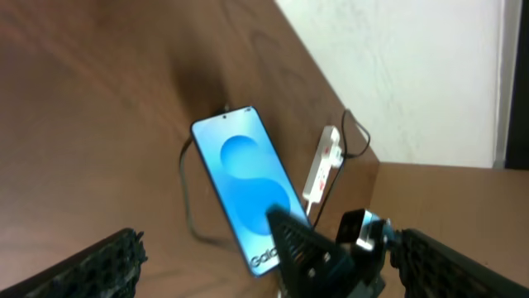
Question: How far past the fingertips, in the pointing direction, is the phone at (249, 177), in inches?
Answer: 6.0 in.

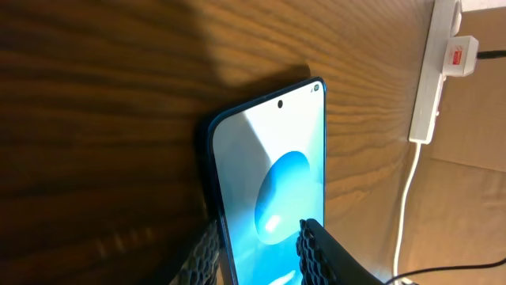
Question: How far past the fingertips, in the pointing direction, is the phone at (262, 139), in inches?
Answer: 0.7 in.

